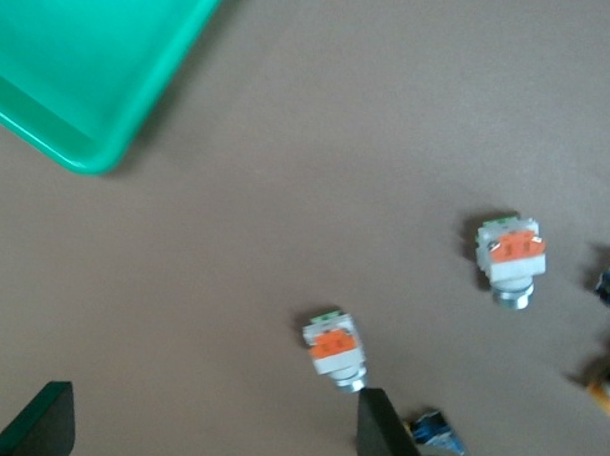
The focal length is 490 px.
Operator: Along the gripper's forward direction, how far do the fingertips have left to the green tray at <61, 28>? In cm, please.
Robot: 18.0 centimeters
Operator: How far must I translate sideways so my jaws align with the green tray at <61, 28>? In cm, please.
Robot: 11.6 centimeters to the left
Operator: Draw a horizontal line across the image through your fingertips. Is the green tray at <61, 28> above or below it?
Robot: above
